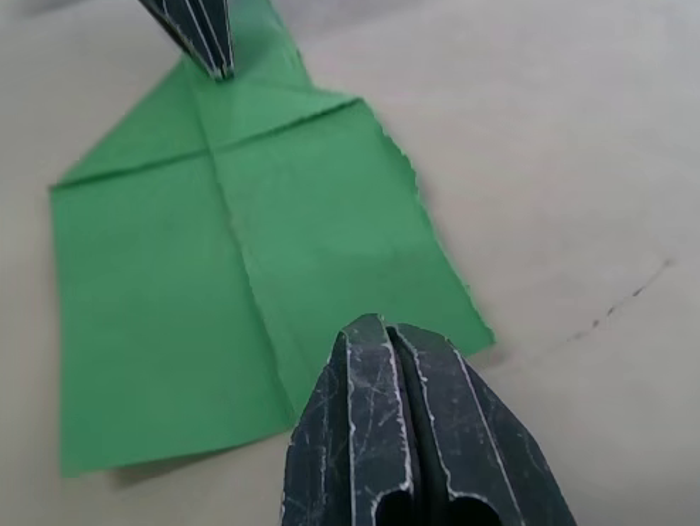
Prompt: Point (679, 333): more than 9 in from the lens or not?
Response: No

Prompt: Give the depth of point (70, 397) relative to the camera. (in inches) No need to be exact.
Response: I'd say 4 in.

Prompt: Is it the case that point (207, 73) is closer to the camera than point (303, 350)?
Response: No

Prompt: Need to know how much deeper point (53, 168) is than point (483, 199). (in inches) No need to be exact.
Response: 1 in.

